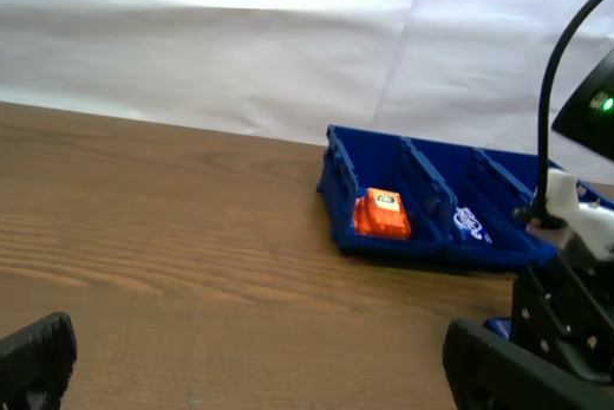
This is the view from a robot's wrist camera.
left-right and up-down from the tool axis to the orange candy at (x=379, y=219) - right by 11.1 centimetres, then down by 11.6 centimetres
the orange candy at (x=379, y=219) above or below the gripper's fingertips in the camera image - above
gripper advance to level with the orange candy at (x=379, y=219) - 27.1 centimetres
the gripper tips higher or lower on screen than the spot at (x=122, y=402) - higher
